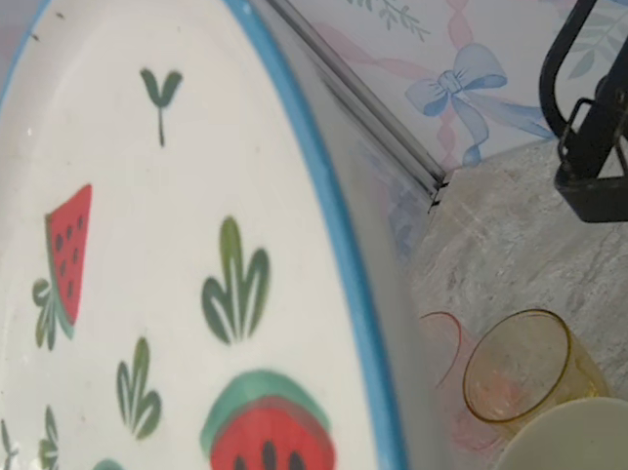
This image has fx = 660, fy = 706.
Depth difference? the surface at (181,403) vs. the surface at (327,233).
A) 3cm B) 10cm C) 7cm D) 5cm
D) 5cm
The surface at (327,233) from the surface at (302,163), distance? Measure in centimetres. Roughly is fine.
1cm.
How far does the camera sit from the surface at (312,36)?
A) 136cm B) 82cm C) 49cm D) 226cm
B) 82cm
Find the distance between the surface at (312,36) and the surface at (312,90).
A) 77cm B) 150cm
A) 77cm
Which is nearer to the camera, would you say: the surface at (302,163) or the surface at (111,445)?
A) the surface at (302,163) B) the surface at (111,445)
A) the surface at (302,163)
